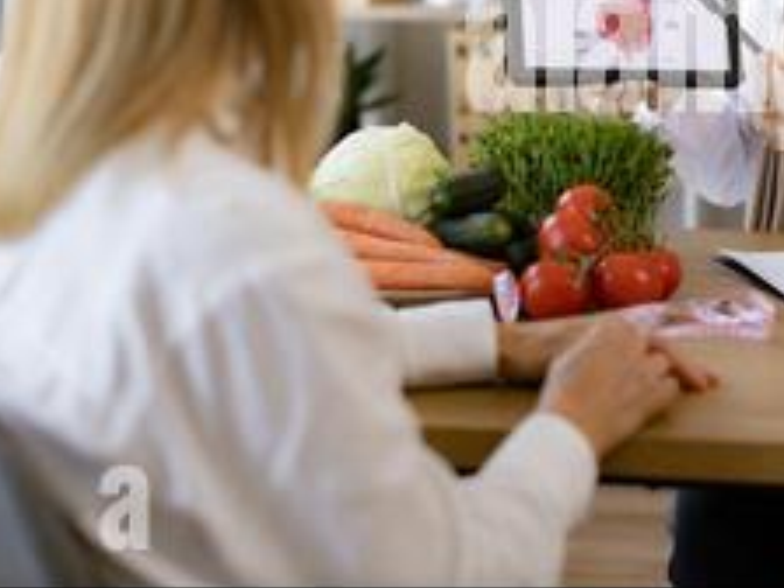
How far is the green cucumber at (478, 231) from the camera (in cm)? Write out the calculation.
Edges: (434, 231), (515, 231)
Physical size ≈ 7.7 cm
Apparent size = 515 - 434 = 81 px
Focal length ≈ 1890 px
Distance from the camera = focal length · physical size / apparent size = 1890 · 7.7 / 81 = 179.7 cm
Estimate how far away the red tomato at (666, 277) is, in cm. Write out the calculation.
Edges: (661, 246), (669, 299)
Physical size ≈ 4.9 cm
Apparent size = √((669 - 661)² + (299 - 246)²) = 54 px
Distance from the camera = focal length · physical size / apparent size = 1890 · 4.9 / 54 = 171.5 cm
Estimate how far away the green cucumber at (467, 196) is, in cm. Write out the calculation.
Edges: (431, 199), (506, 183)
Physical size ≈ 7.5 cm
Apparent size = √((506 - 431)² + (199 - 183)²) = 77 px
Distance from the camera = focal length · physical size / apparent size = 1890 · 7.5 / 77 = 184.1 cm
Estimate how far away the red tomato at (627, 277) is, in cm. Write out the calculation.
Edges: (590, 282), (663, 282)
Physical size ≈ 6.6 cm
Apparent size = 663 - 590 = 73 px
Distance from the camera = focal length · physical size / apparent size = 1890 · 6.6 / 73 = 170.9 cm
